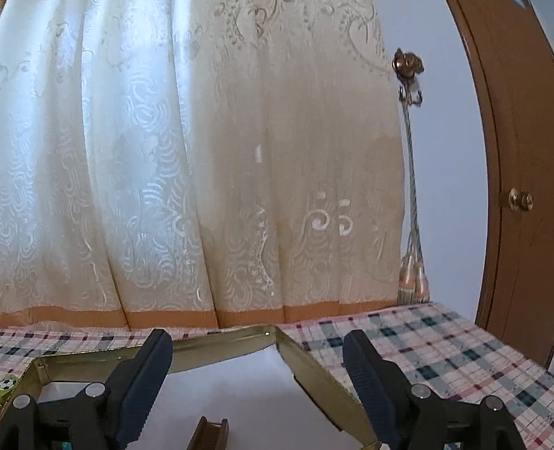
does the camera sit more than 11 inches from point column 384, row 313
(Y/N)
Y
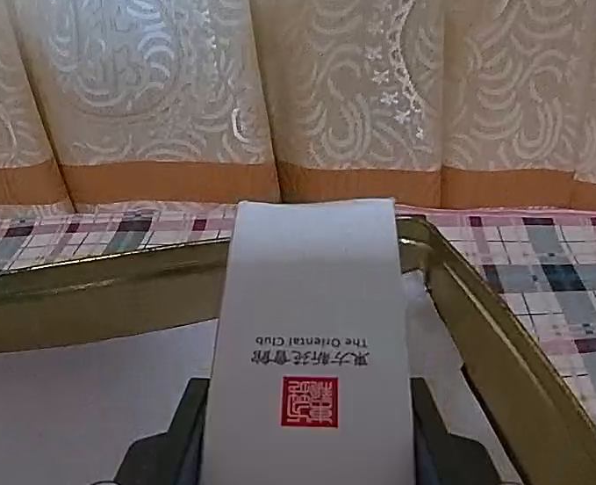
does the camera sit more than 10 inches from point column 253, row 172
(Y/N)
Y
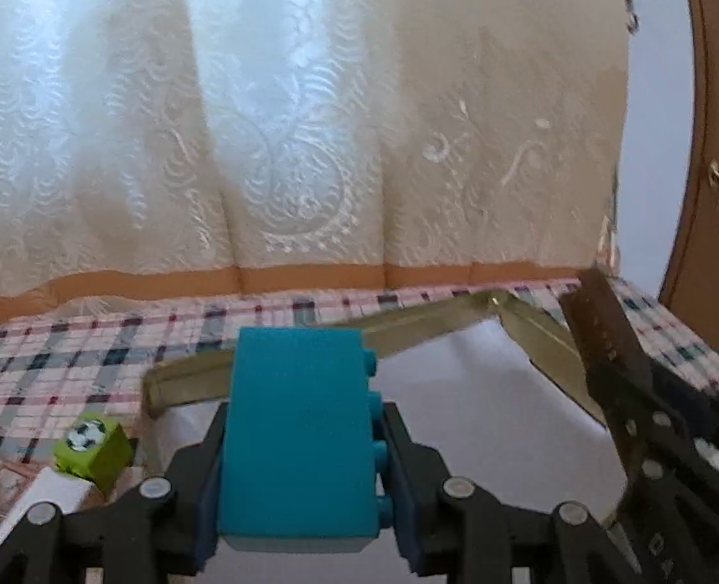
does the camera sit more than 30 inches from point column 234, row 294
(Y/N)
N
